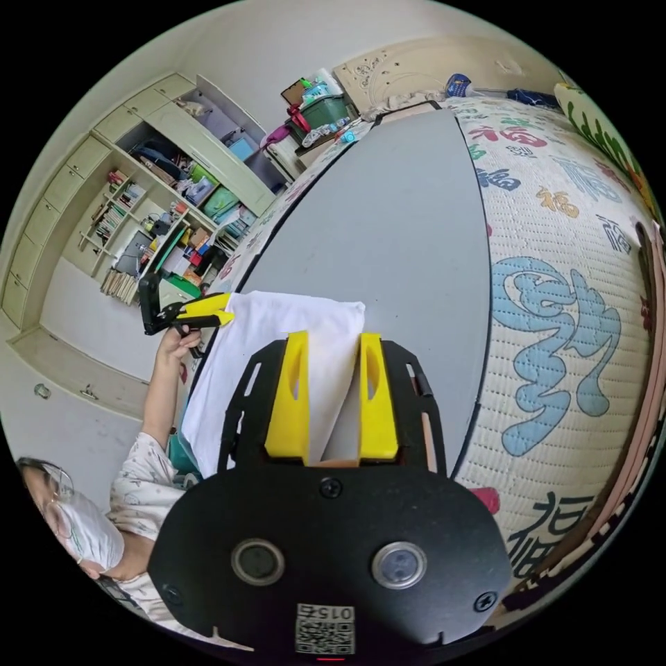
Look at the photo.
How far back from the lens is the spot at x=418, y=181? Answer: 0.272 meters.
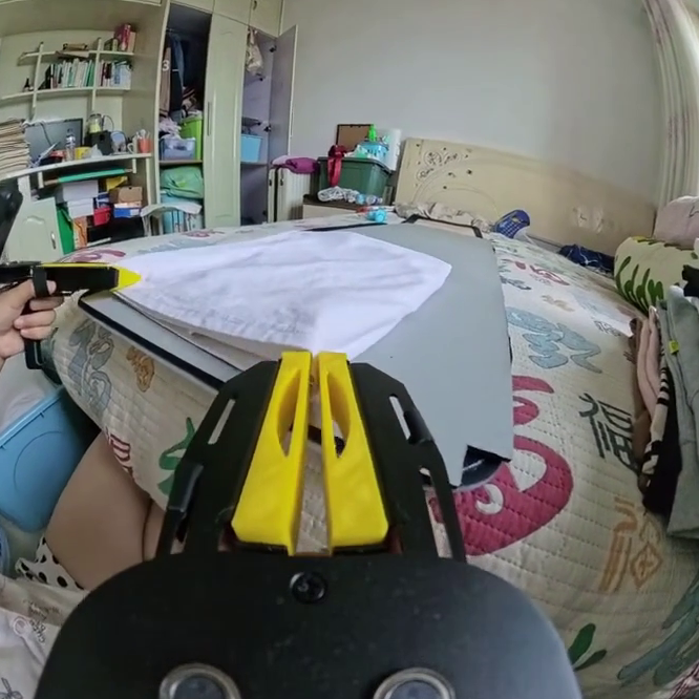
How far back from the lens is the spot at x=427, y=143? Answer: 2.241 meters.
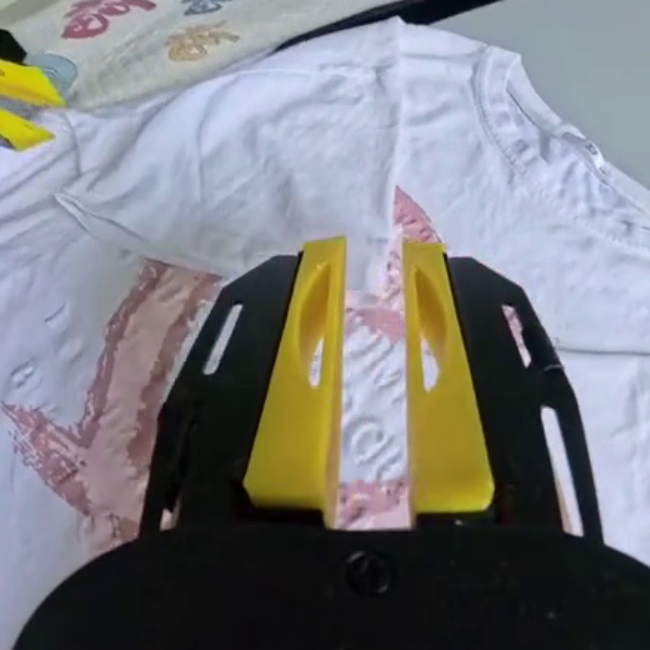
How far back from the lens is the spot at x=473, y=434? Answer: 0.069 meters.
